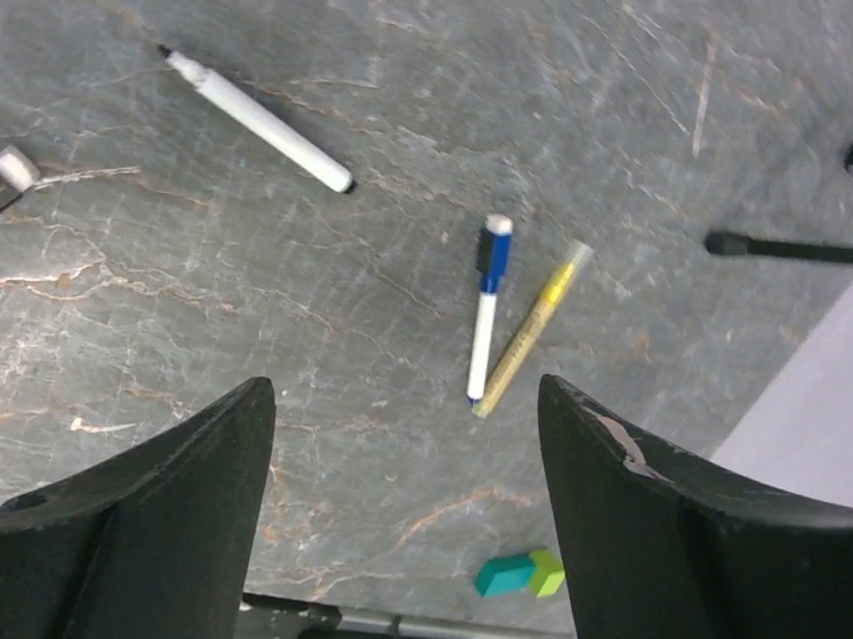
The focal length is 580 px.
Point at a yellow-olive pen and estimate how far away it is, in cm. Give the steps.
Location: (531, 325)
Edges: (478, 415), (583, 244)
Span in pixels = √((583 − 478)² + (415 − 244)²) = 201 px
True span ≈ 11.8 cm
Depth = focal length × true span ÷ span in pixels = 580 × 11.8 ÷ 201 = 34.0 cm
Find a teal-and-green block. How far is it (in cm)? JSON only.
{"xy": [517, 571], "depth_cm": 45.5}
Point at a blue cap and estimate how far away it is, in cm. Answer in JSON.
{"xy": [495, 261], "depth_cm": 29.4}
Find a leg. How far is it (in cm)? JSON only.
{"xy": [836, 250], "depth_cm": 36.2}
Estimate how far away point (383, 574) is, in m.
0.39
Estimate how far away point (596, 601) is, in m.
0.10
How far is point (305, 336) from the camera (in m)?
0.27
